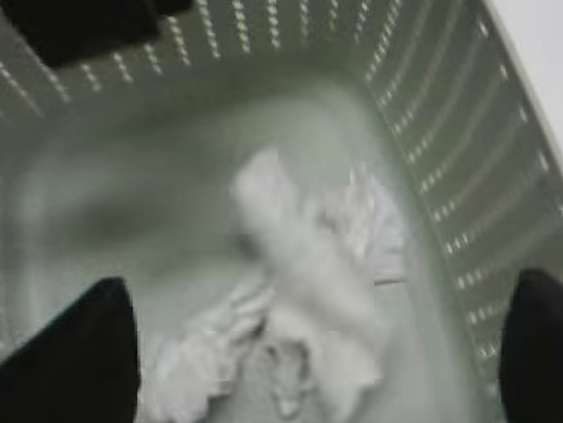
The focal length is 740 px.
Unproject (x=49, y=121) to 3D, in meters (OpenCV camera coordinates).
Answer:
(-0.095, -0.037, 0.310)

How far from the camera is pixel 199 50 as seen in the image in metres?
0.296

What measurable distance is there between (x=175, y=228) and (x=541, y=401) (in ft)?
0.690

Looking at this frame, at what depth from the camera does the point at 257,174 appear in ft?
0.966

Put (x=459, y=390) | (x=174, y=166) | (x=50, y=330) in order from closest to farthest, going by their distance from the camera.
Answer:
(x=50, y=330), (x=459, y=390), (x=174, y=166)

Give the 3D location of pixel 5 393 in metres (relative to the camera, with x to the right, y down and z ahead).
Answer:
(-0.031, 0.020, 0.088)

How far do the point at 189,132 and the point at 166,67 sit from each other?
28 mm

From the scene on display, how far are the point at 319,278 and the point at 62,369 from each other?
193 mm

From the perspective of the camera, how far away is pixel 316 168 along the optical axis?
11.65 inches

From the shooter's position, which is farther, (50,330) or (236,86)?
(236,86)

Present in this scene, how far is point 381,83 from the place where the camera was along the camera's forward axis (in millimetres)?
295

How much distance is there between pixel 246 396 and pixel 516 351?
180 mm

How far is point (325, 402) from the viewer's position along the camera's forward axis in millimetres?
272

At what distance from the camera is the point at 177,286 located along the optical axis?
0.955 ft

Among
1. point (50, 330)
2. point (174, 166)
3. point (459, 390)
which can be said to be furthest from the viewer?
point (174, 166)

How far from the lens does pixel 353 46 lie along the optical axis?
0.980 feet

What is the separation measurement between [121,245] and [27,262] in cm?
3.8

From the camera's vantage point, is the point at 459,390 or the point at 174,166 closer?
the point at 459,390

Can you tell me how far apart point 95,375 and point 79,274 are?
0.203m

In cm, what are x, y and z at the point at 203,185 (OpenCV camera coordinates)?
(-3.1, -1.1, 30.0)

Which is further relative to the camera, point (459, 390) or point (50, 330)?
point (459, 390)

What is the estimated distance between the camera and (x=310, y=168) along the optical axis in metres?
0.296

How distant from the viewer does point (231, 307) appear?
28.4 cm
